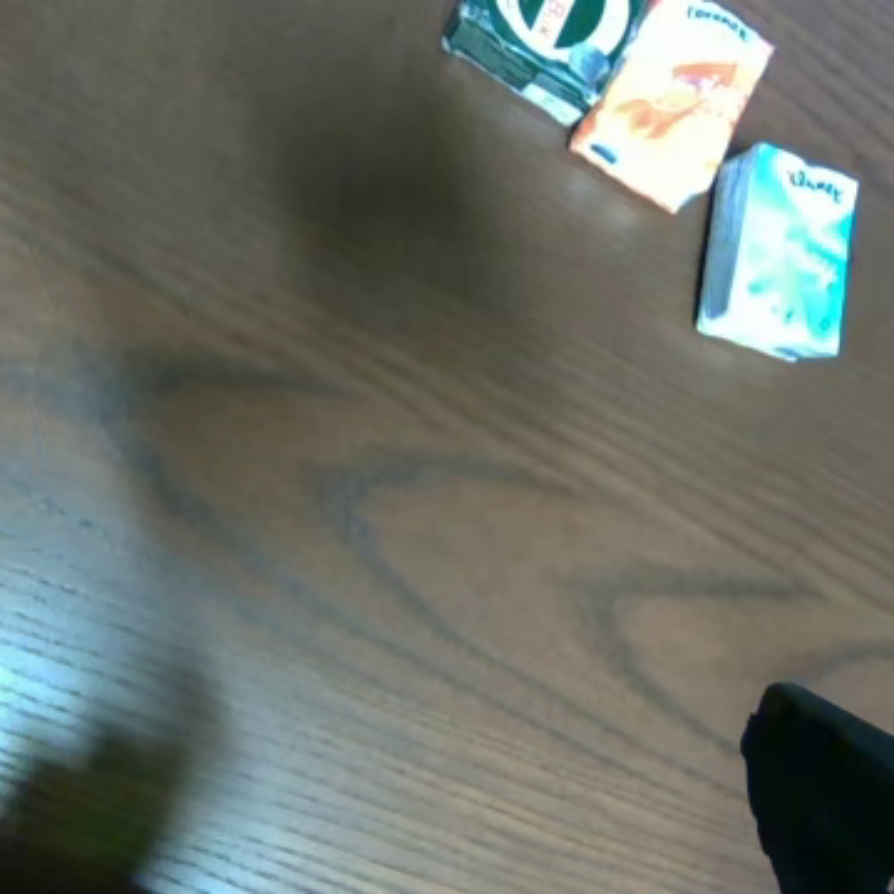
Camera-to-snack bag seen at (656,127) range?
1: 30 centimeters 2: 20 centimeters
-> 1
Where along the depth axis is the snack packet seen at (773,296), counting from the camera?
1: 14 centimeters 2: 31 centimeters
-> 2
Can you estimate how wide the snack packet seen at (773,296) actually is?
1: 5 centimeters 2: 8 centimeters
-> 1
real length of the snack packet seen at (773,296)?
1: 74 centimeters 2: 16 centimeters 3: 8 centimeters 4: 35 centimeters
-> 3
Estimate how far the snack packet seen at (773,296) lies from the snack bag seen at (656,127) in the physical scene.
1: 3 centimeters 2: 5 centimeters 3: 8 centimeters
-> 3
